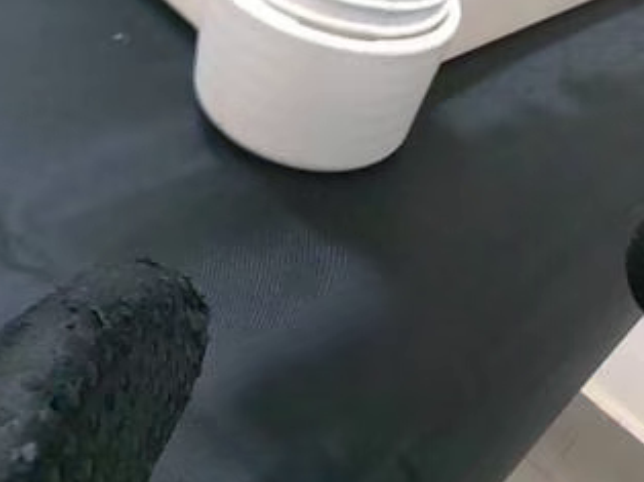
1. Please determine whether the point at [579, 83] is closer to the camera than the point at [91, 302].
Options: Yes | No
No
2. Please determine whether the point at [216, 431] is closer to the camera than the point at [70, 105].
Options: Yes | No
Yes
3. How far back from the lens is the point at [462, 189]?
Options: 36.6cm | 19.5cm
19.5cm
